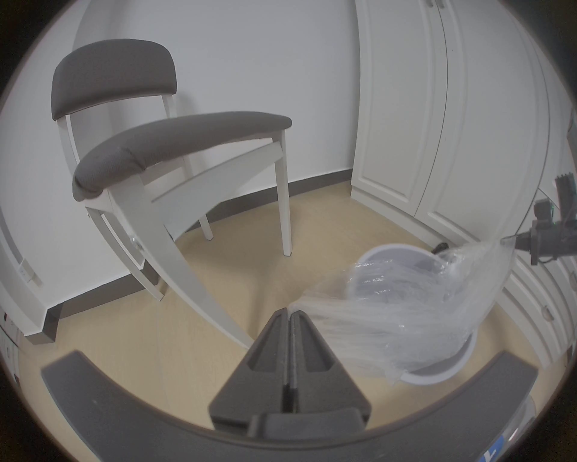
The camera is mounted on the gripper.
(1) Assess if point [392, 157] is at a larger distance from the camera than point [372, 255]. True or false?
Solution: True.
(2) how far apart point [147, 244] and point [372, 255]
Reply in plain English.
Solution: They're about 295 mm apart.
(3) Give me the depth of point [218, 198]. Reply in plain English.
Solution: Close to 169 mm.
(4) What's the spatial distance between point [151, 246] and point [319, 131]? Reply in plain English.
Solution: I get 945 mm.
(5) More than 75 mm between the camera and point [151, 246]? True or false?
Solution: True.
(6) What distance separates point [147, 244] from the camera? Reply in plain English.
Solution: Somewhere near 95 mm.
